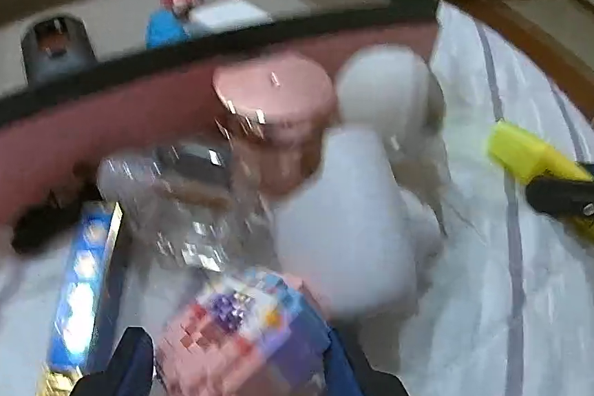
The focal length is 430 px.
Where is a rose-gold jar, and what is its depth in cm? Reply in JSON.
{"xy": [280, 100], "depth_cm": 14.2}
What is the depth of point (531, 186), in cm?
16.8
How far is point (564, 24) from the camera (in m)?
2.01
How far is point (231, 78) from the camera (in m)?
0.15
